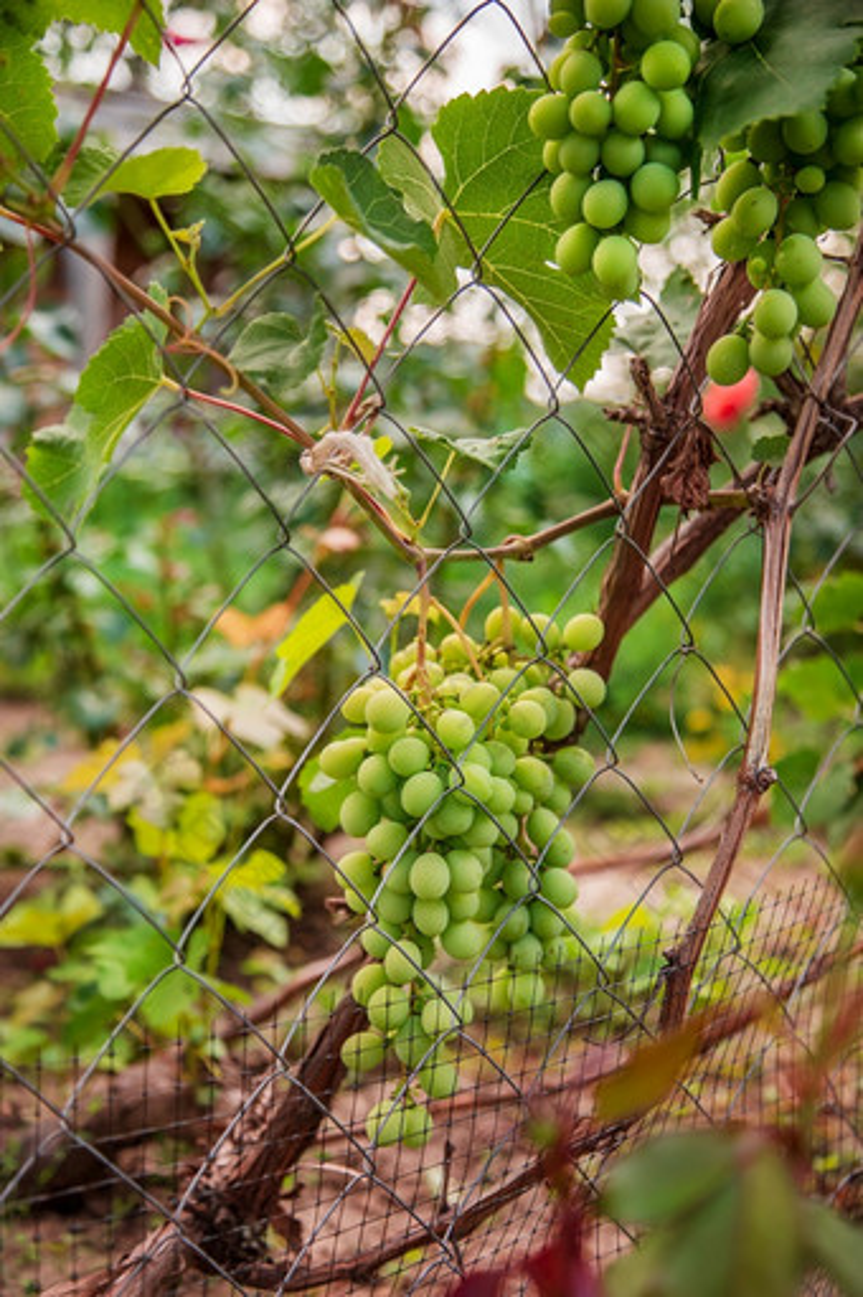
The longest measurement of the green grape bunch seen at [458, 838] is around 6.7 in.
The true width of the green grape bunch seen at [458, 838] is 2.9 in.
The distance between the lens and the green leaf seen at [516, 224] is 22.3 in.
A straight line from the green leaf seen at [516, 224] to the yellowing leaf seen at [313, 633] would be 6.0 in long.
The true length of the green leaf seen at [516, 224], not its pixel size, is 3.8 in.
